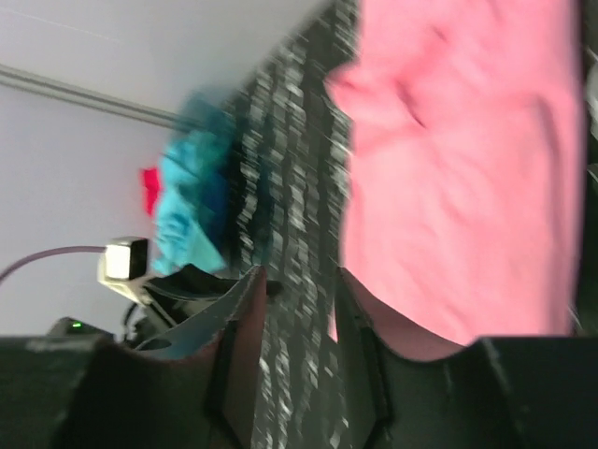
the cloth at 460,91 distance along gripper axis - 0.195 m
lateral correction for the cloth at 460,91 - Right by 0.131 m
